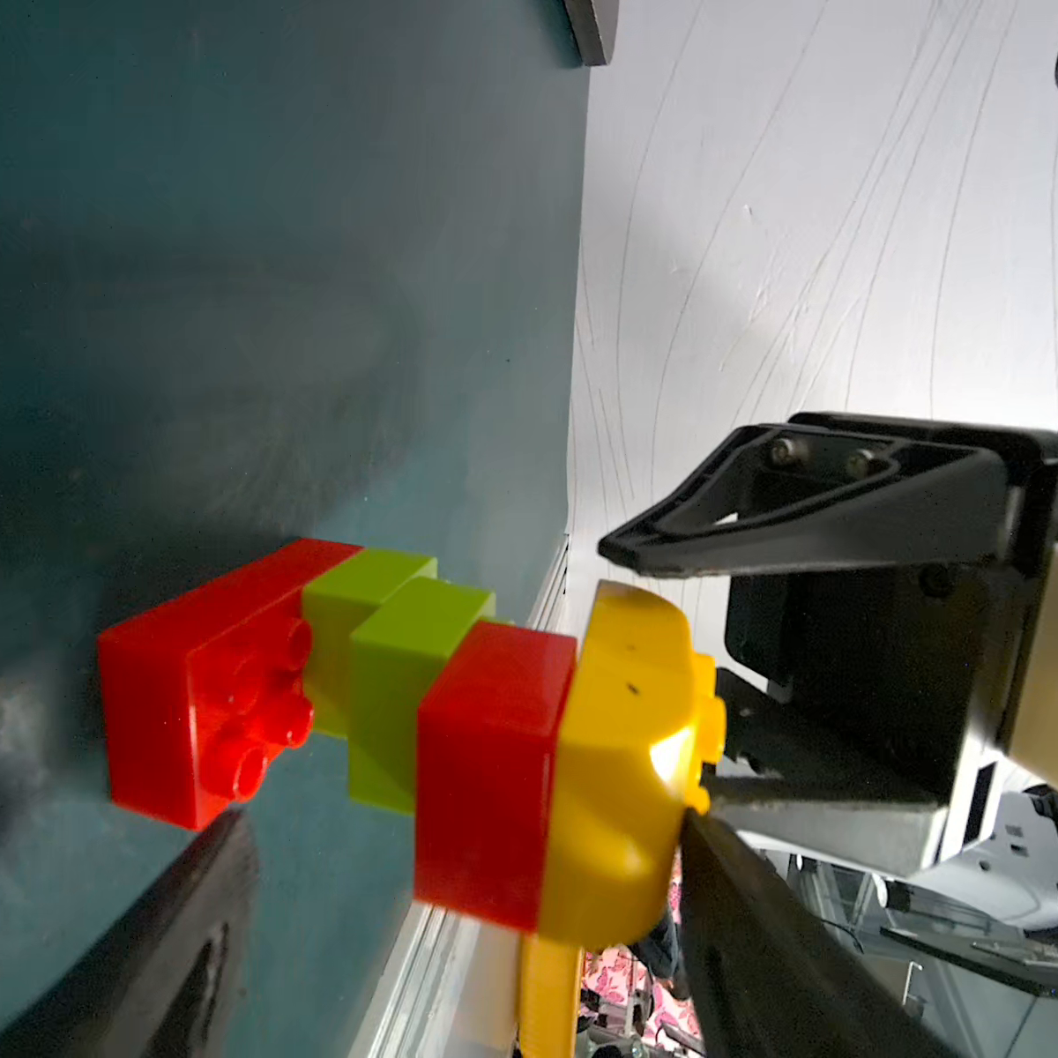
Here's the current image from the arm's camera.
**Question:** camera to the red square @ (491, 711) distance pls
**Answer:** About 8.0 centimeters

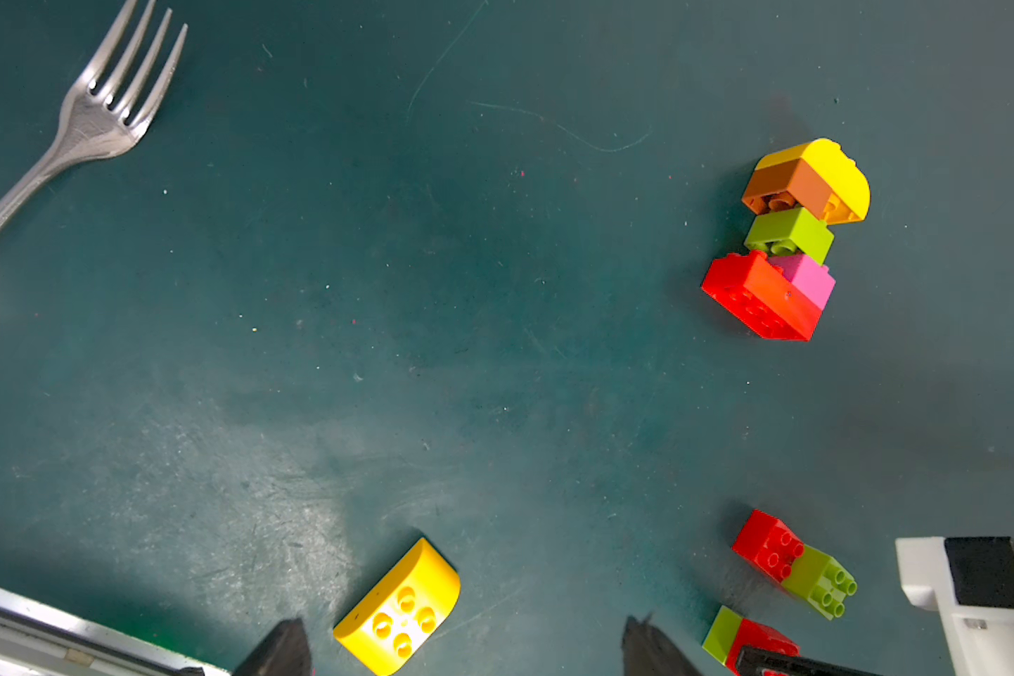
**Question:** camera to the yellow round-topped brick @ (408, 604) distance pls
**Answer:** About 23.3 centimeters

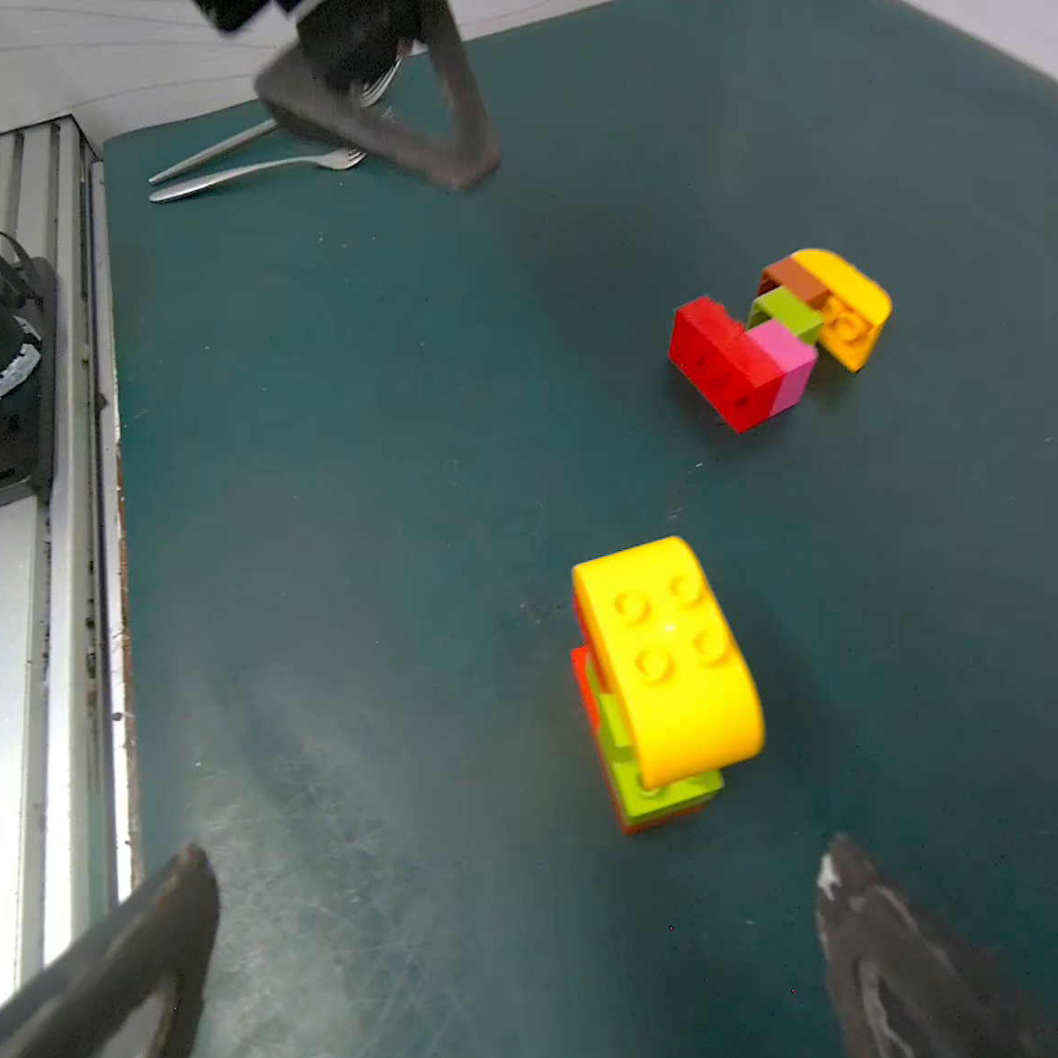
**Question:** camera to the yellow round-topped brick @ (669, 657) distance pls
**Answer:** About 17.3 centimeters

